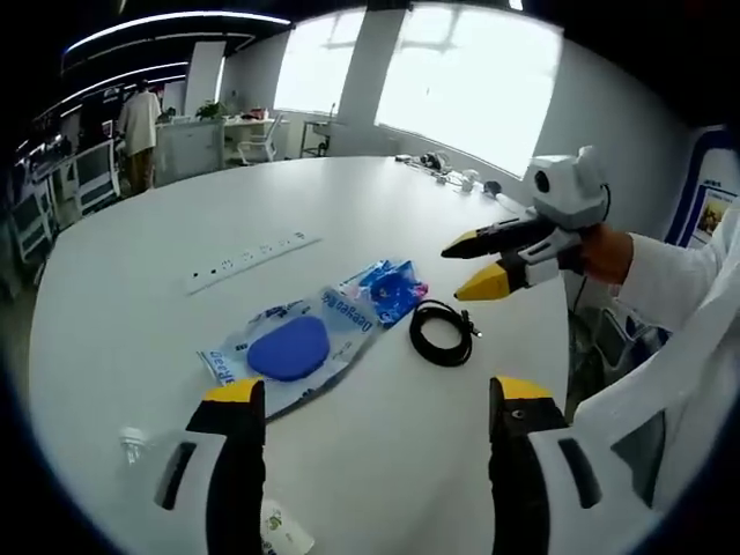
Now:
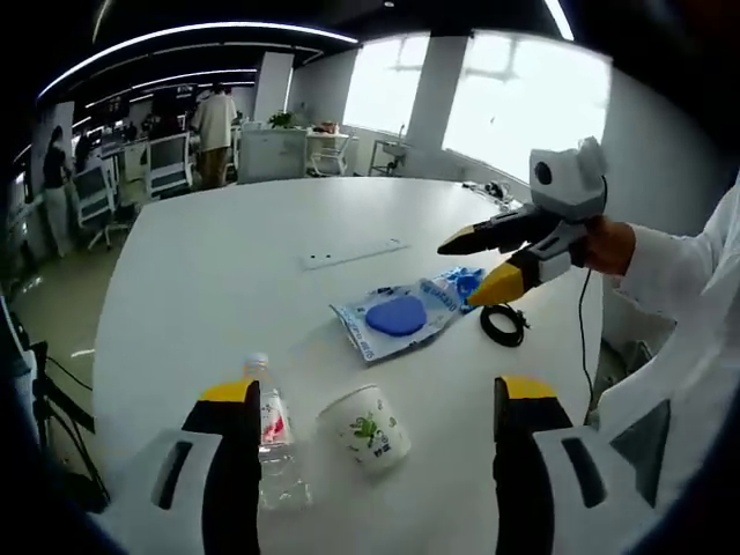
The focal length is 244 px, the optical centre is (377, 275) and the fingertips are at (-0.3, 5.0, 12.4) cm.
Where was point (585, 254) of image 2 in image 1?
[581, 262]
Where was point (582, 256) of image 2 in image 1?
[577, 263]
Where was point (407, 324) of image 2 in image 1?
[303, 361]
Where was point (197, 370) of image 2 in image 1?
[81, 440]
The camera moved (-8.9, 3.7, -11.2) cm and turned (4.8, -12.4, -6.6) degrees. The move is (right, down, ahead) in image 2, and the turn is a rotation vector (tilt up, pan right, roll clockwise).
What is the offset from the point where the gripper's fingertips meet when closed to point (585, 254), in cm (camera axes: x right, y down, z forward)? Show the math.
In image 1: (581, 262)
Lens distortion: too large to triangulate
Depth ≈ 17.6 cm
Right of the camera ≈ 20.8 cm
Down from the camera ≈ -2.0 cm
From the fingertips = (right, down, depth) − fingertips = (20.8, -2.0, 17.6) − (-0.3, 5.0, 12.4) = (21.1, -7.0, 5.2) cm
Between the fingers? no
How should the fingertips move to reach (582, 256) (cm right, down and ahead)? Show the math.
In image 1: (577, 263)
Lens distortion: too large to triangulate
Depth ≈ 17.5 cm
Right of the camera ≈ 20.0 cm
Down from the camera ≈ -1.9 cm
From the fingertips = (right, down, depth) − fingertips = (20.0, -1.9, 17.5) − (-0.3, 5.0, 12.4) = (20.3, -6.9, 5.1) cm
Between the fingers? no
